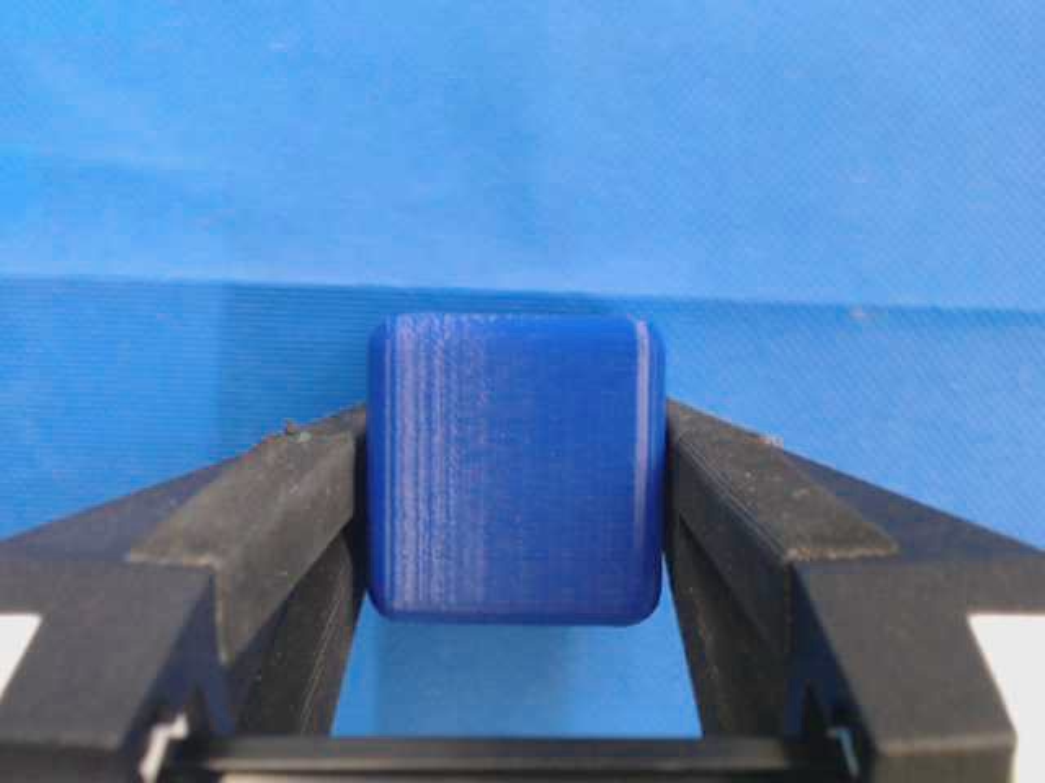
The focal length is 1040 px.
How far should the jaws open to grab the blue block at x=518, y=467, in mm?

37

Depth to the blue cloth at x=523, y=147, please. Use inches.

6.6

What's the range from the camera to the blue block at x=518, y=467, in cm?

12.9

